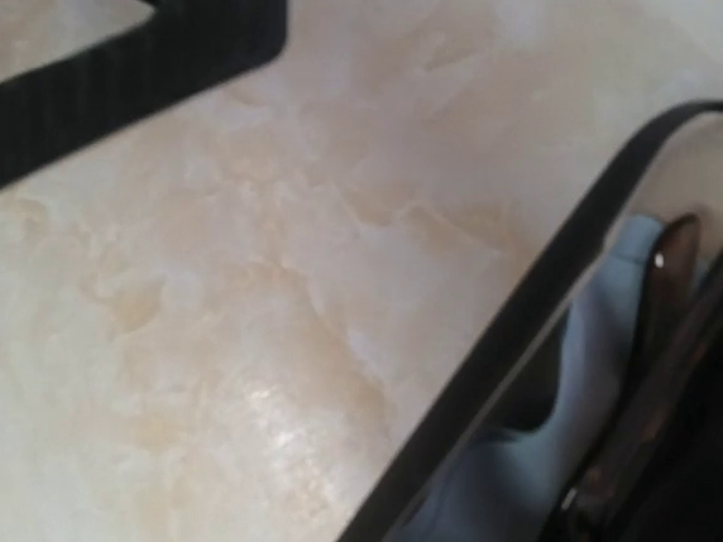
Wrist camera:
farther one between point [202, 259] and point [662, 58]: Point [202, 259].
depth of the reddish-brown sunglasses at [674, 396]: 138 mm.
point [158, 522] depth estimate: 170 mm.
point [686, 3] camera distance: 142 mm.
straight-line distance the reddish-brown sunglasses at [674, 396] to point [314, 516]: 91 mm.
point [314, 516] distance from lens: 154 mm.
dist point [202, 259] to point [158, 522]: 76 mm.
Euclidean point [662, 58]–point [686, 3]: 17 mm.
